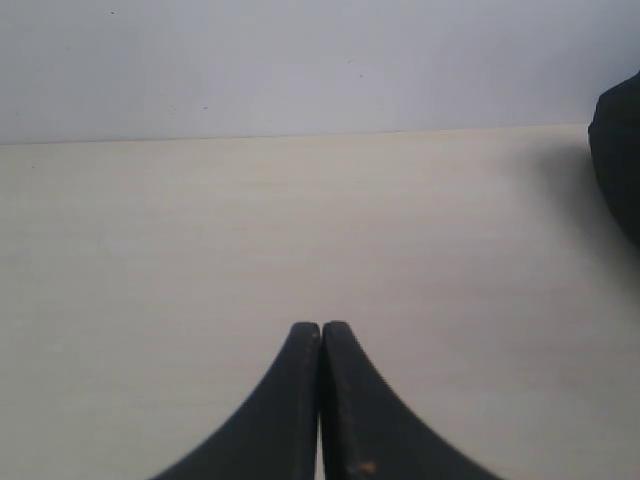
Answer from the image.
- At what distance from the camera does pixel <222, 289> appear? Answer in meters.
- 0.404 m
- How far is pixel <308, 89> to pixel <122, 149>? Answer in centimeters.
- 24.1 cm
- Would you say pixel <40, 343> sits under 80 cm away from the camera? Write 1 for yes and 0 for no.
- 1
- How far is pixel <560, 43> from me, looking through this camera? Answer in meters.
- 0.621 m
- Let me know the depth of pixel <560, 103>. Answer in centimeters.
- 67.3 cm
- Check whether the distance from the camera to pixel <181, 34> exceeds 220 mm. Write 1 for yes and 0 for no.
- 1
